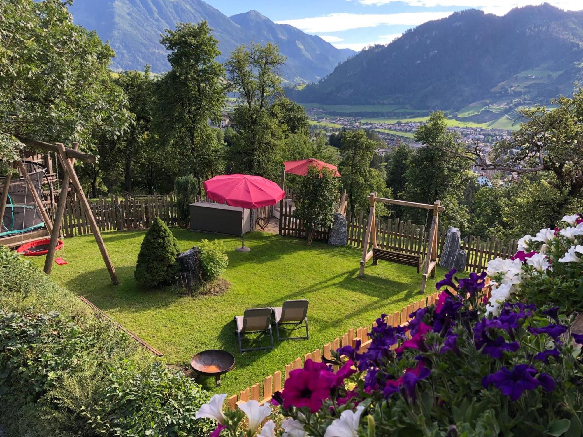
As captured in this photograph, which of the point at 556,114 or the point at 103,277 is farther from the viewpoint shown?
the point at 556,114

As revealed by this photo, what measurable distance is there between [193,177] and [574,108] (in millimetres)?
14147

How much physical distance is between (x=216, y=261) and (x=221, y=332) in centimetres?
216

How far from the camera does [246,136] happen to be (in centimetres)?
2227

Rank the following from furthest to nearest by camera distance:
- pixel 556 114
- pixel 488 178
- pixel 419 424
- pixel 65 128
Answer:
pixel 488 178
pixel 556 114
pixel 65 128
pixel 419 424

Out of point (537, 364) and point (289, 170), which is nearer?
point (537, 364)

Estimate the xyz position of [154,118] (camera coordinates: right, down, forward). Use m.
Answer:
(-8.48, -6.23, 22.70)

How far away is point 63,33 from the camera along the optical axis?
11445mm

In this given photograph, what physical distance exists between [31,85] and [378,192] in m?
27.1

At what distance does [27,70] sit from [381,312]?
10664mm

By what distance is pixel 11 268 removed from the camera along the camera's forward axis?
19.9 feet

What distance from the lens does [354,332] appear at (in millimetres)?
5391

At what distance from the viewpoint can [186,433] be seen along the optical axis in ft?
10.6

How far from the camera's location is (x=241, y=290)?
9.16 meters

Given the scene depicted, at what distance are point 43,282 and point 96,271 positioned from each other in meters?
3.66

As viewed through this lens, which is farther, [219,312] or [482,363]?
[219,312]

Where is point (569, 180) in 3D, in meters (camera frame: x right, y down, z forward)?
(9.55, -1.31, 12.59)

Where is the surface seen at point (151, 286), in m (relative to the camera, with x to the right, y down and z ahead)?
(-3.39, 1.65, 8.85)

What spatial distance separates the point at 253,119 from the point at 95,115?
38.1 ft

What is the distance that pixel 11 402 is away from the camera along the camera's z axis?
4016 mm

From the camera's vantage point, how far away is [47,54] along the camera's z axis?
10438 mm

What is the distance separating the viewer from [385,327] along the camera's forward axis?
5.45 ft

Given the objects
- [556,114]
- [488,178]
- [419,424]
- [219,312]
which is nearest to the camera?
[419,424]
